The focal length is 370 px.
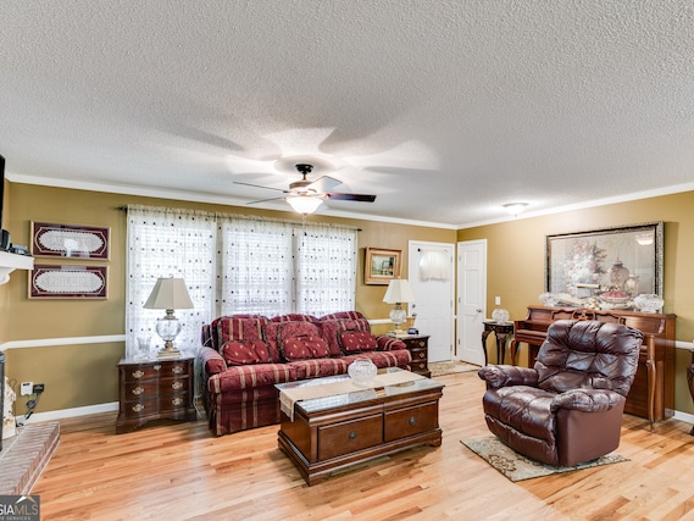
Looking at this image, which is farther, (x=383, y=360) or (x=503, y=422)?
(x=383, y=360)

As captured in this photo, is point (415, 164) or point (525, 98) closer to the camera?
point (525, 98)

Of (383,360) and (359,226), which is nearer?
(383,360)

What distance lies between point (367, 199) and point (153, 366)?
2560 millimetres

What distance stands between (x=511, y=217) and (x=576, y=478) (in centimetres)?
373

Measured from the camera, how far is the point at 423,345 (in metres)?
5.04

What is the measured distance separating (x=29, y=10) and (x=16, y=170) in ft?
9.23

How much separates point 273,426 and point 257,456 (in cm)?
63

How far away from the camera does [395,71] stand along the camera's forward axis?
1.76m

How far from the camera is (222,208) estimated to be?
4.58 meters

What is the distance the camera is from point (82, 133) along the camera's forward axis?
2.60m

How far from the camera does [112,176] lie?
3.68 m

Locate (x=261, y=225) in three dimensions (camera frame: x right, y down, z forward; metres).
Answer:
(-1.07, -0.44, 4.71)

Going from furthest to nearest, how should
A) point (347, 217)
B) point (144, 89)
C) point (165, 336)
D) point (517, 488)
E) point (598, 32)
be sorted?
point (347, 217)
point (165, 336)
point (517, 488)
point (144, 89)
point (598, 32)

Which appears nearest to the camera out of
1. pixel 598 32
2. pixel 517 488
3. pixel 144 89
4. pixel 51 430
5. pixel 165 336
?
pixel 598 32

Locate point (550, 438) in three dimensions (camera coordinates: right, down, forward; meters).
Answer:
(1.48, 1.29, 2.69)

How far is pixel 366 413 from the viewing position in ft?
9.21

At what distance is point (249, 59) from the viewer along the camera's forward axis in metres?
1.69

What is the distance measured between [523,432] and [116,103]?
3547 millimetres

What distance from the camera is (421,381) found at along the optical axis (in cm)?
327

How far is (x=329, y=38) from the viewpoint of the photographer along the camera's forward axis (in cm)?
153

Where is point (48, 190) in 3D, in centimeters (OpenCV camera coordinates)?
(-297, -69, 377)

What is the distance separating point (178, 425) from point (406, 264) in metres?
3.83
